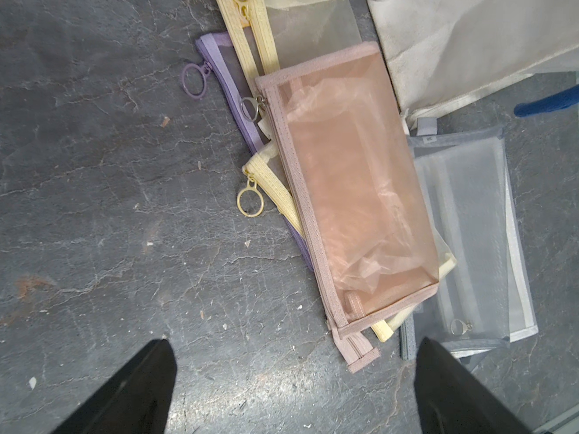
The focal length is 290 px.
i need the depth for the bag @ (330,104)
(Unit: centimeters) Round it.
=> 26 cm
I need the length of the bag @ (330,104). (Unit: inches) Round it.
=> 9 in
